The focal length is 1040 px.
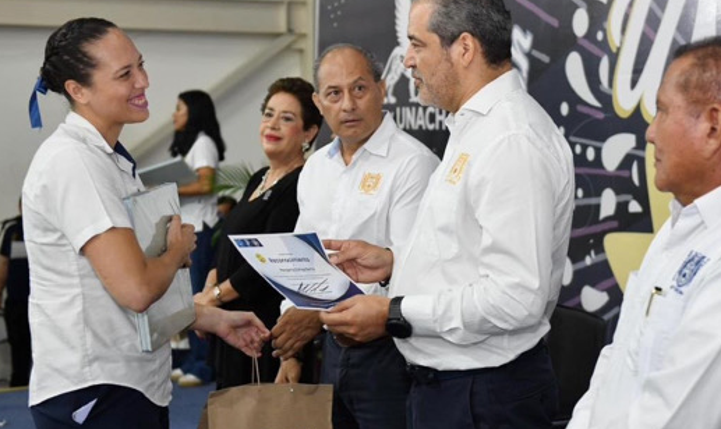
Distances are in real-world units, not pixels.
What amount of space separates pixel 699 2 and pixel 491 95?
4.23ft

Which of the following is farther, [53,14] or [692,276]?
[53,14]

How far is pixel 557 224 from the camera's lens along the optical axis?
211cm

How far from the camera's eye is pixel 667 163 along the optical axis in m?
1.64

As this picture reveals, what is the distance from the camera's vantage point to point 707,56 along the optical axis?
5.23 feet

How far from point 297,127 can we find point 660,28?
1.25 m

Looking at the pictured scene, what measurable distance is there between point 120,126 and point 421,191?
0.90 metres

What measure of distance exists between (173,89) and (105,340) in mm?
6583

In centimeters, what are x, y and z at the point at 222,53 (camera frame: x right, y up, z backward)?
(-114, 133, -868)

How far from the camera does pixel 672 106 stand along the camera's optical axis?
162 centimetres

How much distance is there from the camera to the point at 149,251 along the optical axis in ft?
7.16

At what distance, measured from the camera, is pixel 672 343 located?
153 cm

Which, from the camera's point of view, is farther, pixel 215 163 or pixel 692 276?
pixel 215 163

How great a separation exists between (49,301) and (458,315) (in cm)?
83

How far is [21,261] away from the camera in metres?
7.50

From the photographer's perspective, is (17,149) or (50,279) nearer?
(50,279)

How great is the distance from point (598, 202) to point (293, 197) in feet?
3.42

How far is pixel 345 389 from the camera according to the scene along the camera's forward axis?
2746 millimetres

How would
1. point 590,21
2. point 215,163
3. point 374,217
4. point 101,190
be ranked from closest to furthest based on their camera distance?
point 101,190 < point 374,217 < point 590,21 < point 215,163

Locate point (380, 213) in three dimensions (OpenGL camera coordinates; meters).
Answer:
(0.05, 0.00, -2.84)

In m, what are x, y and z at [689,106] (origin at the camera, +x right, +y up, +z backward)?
(0.51, 0.17, -1.60)

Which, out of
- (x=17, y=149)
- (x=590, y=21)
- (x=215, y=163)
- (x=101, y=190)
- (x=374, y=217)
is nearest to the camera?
(x=101, y=190)

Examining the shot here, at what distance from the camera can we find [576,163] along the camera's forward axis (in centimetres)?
366
